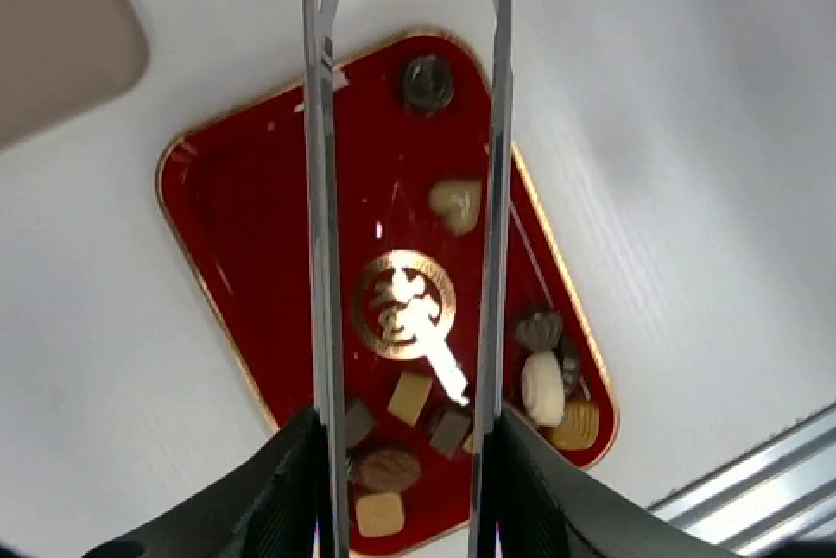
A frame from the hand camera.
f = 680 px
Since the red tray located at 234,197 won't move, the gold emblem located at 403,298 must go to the left in the image to meet it.
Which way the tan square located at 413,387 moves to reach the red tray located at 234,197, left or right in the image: left.
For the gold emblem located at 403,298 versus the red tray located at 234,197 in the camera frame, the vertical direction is down.
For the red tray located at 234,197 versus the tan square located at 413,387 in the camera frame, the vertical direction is up.
